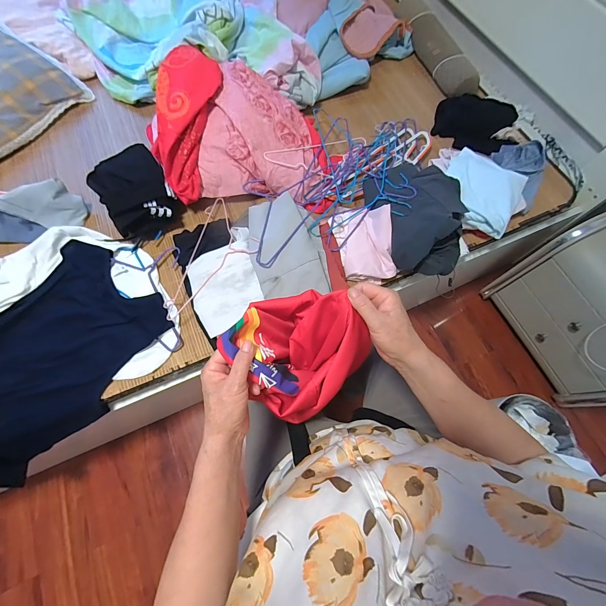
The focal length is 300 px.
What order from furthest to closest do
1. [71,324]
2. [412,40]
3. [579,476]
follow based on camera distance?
[412,40]
[71,324]
[579,476]

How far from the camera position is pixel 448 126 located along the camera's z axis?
1046 millimetres

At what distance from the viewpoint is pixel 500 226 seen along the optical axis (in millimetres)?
785

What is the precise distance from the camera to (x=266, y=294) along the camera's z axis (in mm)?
660

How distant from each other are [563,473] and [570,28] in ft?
4.95

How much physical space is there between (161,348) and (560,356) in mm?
1198

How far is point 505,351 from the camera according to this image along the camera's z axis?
1165 millimetres

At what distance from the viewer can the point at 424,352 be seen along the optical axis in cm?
36.7

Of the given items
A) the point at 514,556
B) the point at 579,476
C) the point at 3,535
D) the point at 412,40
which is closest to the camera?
the point at 514,556

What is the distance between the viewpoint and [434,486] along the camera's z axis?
0.948 feet

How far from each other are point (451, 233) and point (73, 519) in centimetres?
135.3

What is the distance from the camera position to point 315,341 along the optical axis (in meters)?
0.45

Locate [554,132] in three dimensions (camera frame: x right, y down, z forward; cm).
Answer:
(83.2, -56.5, 99.2)

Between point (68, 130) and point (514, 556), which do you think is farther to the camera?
point (68, 130)

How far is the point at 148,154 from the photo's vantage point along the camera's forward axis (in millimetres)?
804

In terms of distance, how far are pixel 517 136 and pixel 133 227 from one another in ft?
3.74

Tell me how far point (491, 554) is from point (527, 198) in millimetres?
949

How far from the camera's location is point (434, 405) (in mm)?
390

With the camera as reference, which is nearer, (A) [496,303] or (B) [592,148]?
(B) [592,148]

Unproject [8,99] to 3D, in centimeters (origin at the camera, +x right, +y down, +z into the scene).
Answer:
(-85.0, -58.8, 86.4)

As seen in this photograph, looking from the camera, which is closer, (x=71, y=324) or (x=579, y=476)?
(x=579, y=476)

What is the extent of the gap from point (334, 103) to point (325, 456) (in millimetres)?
1126

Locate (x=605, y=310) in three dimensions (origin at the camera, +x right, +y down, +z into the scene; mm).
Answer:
(812, 19, 805)
